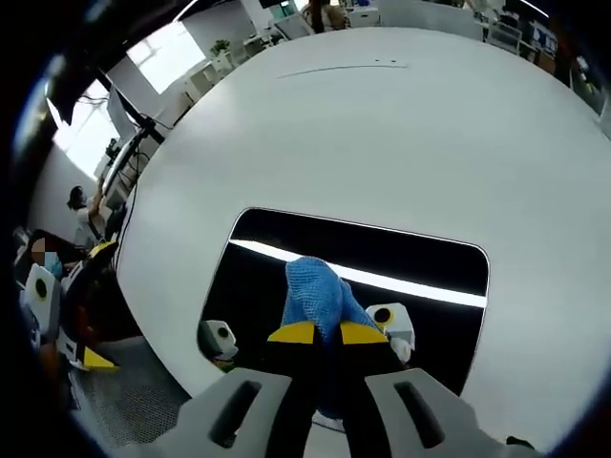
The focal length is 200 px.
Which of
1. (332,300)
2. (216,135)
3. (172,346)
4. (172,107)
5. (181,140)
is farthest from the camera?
(172,107)

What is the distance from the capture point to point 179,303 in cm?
18.7

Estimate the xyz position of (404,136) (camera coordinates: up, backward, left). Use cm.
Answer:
(10.5, -18.7, -9.7)

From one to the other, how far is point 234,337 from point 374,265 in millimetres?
131

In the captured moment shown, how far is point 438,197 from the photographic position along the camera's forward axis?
0.148m

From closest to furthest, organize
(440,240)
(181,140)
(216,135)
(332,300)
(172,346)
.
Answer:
(332,300)
(440,240)
(172,346)
(216,135)
(181,140)

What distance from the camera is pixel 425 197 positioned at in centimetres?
15.2

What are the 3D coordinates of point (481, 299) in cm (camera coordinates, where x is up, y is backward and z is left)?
(-4.6, -9.8, -11.5)

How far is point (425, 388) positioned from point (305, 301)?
7.6cm

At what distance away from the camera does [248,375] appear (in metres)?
0.055

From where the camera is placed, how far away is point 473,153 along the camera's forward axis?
0.502 feet

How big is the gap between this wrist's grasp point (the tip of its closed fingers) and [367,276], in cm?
3.6

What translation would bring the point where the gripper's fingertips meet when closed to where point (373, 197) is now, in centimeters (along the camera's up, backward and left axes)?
(8.6, -4.0, -3.9)

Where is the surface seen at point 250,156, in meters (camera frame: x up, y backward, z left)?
(0.105, -0.250, 0.089)

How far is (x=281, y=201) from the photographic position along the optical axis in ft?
0.643

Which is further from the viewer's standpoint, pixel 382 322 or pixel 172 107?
pixel 172 107

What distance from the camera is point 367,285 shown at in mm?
132

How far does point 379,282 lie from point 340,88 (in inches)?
12.21

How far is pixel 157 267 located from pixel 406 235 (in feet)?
1.053

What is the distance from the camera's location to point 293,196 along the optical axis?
0.195 m

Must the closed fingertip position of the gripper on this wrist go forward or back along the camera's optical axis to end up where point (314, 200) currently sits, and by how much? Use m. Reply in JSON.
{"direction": "forward", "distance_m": 0.056}

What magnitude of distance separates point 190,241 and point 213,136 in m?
0.237

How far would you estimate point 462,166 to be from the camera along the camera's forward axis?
15.1 centimetres

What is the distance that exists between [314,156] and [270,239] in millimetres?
106

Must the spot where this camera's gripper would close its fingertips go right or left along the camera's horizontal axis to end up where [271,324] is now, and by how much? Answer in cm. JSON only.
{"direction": "left", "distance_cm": 4.6}

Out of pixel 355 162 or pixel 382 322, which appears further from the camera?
pixel 355 162
